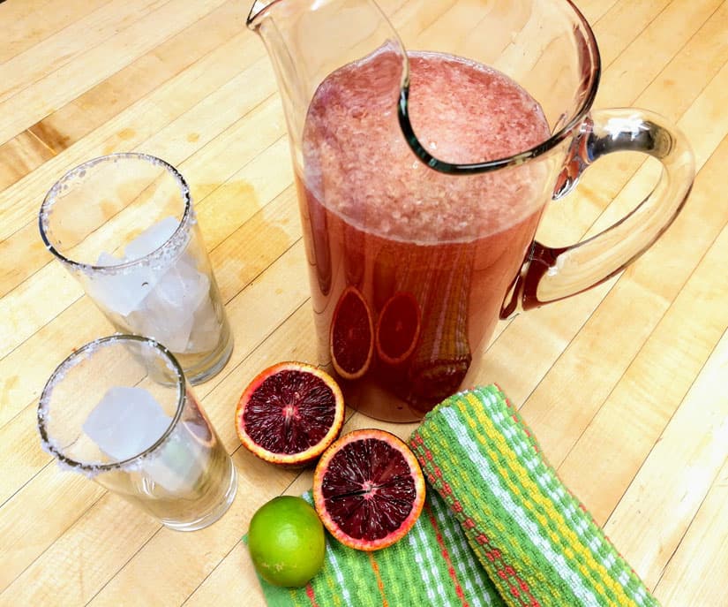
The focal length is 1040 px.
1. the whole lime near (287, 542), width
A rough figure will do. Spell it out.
five centimetres
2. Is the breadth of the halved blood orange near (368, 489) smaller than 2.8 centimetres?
no
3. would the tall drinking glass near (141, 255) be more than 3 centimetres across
yes
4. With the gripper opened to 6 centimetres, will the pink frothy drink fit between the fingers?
no
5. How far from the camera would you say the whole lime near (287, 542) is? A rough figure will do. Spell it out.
fifty-three centimetres
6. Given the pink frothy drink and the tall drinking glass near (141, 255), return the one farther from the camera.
the tall drinking glass
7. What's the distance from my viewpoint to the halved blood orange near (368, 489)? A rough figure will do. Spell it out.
fifty-six centimetres
